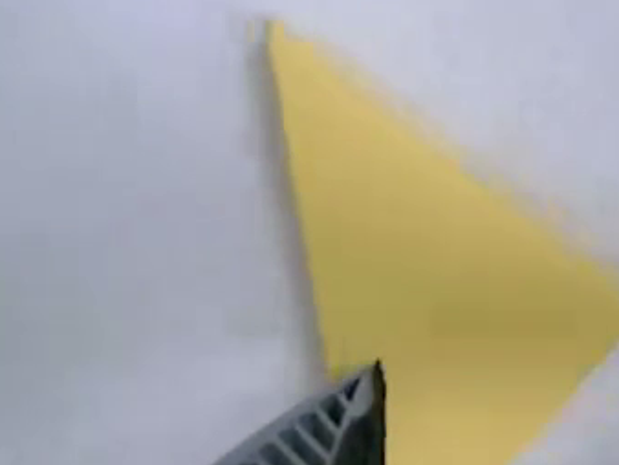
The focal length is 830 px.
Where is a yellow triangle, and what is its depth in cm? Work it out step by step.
Position in the image: (486, 319)
Endpoints: (317, 312), (586, 258)
Size in the image = √((586 - 317)² + (312 - 258)²) = 274 px
True size ≈ 4.4 cm
Depth = focal length · true size / size in the image = 830 · 4.4 / 274 = 13.3 cm
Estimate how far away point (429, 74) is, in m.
0.12
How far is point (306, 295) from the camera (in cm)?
13.7
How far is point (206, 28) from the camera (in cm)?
12.1
